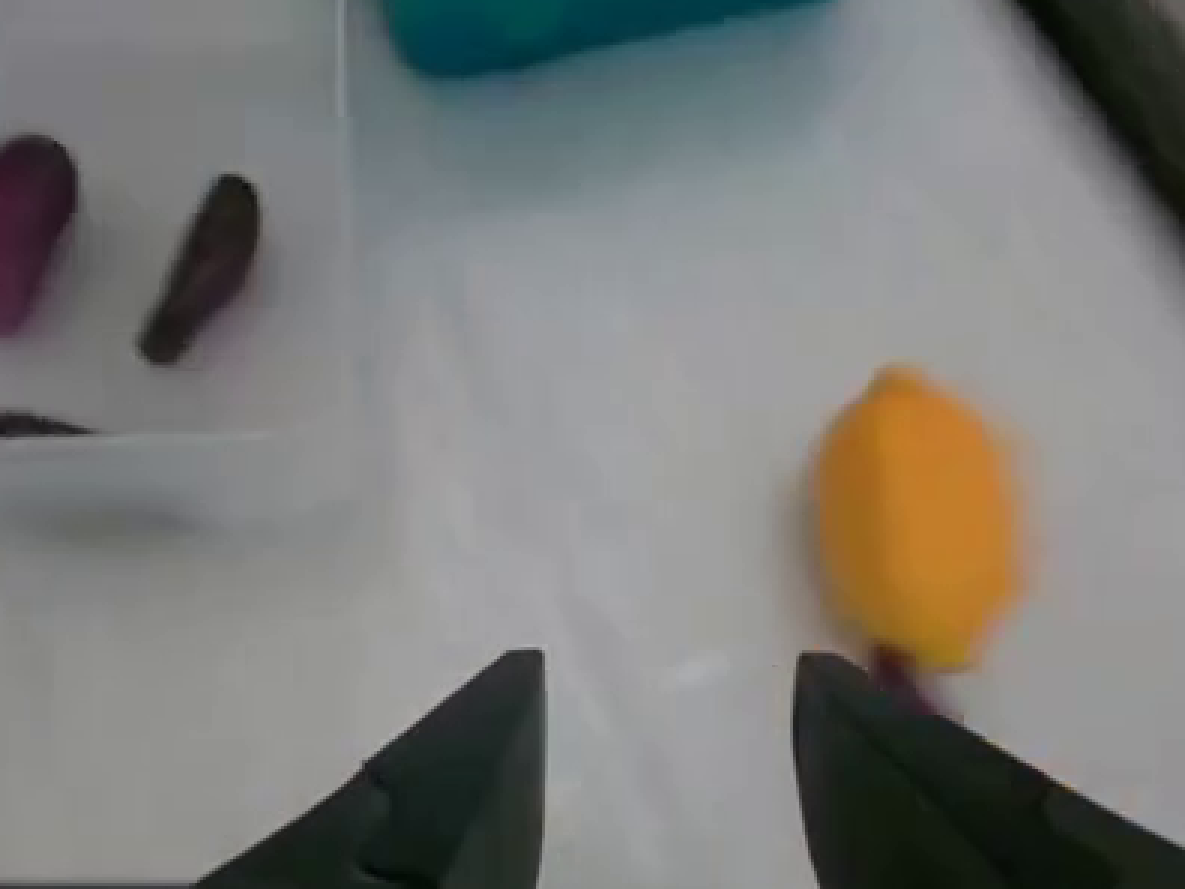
Operator: Depth reading at the small translucent bin?
Robot: 27.2 cm
Operator: I'm curious how wide the orange lemon is.
Robot: 6.2 cm
Operator: Estimate how far the small translucent bin located at x=151, y=423 lies from the orange lemon located at x=914, y=525 in the physical scene.
Robot: 20.8 cm
Operator: In this picture, how far from the camera is the orange lemon?
Robot: 23.9 cm
